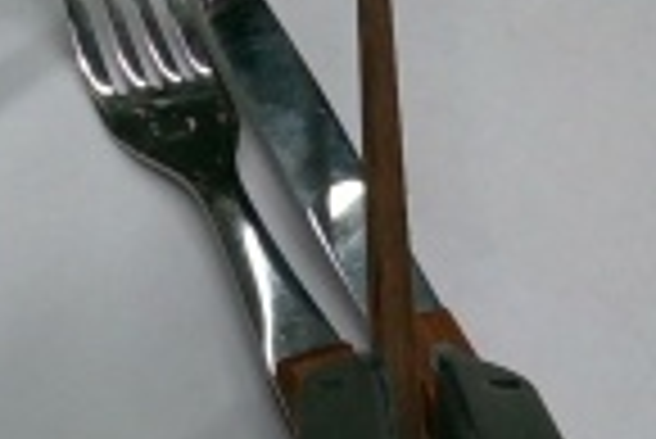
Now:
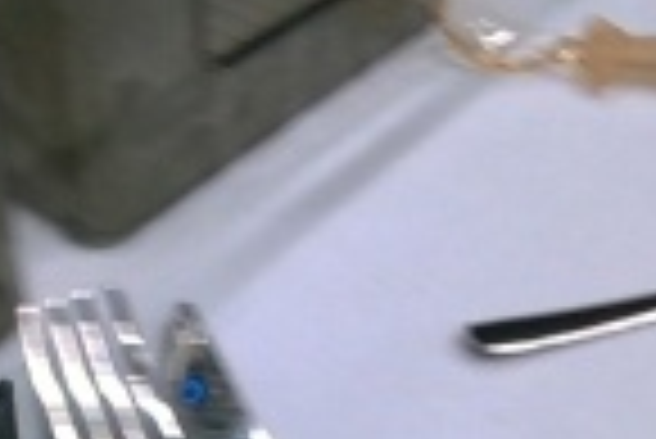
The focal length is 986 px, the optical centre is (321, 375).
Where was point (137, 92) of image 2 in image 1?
out of view
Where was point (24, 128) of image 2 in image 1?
out of view
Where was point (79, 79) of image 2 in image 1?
out of view
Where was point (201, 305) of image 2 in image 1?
out of view
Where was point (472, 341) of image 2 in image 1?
out of view
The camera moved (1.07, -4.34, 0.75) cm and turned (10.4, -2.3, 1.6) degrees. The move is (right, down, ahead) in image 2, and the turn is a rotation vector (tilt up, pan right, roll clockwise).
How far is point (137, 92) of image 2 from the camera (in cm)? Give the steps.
Same point in image 1: out of view, so can't triangulate
Estimated depth: about 20.5 cm
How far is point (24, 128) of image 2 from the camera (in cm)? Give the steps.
Same point in image 1: out of view, so can't triangulate
Estimated depth: about 21.3 cm
